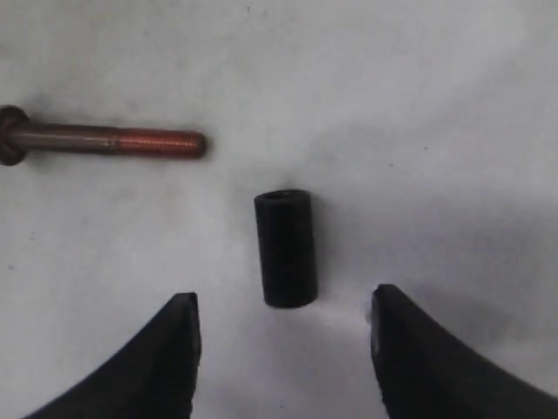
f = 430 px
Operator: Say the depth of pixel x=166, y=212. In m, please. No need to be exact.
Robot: Approximately 0.15 m
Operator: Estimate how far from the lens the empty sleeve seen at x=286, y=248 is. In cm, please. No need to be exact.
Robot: Approximately 13 cm
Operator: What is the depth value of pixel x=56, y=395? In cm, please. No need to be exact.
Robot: Approximately 17 cm
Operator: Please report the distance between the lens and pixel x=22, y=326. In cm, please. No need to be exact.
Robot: Approximately 16 cm
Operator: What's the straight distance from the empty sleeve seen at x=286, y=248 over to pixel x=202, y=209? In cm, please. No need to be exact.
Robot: Approximately 4 cm
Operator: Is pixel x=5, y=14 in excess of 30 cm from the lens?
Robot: No
